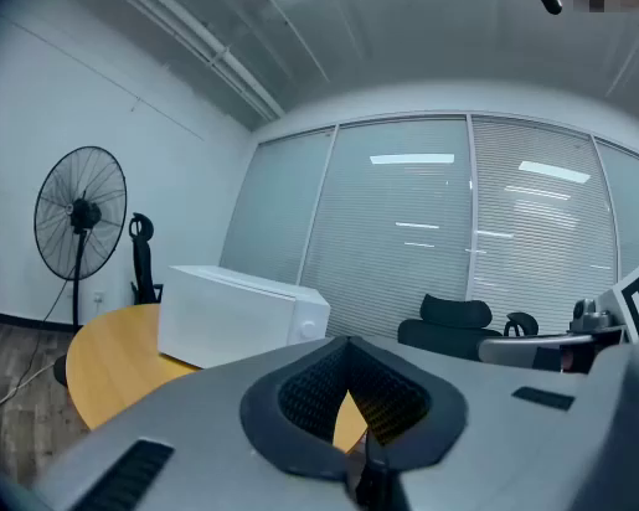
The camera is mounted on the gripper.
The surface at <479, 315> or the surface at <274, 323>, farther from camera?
The surface at <479, 315>
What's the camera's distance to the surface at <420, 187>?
Approximately 104.8 cm
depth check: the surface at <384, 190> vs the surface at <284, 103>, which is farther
The surface at <284, 103>
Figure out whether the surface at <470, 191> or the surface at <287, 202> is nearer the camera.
The surface at <470, 191>
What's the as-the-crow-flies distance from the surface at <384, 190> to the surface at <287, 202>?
Approximately 83.2 cm
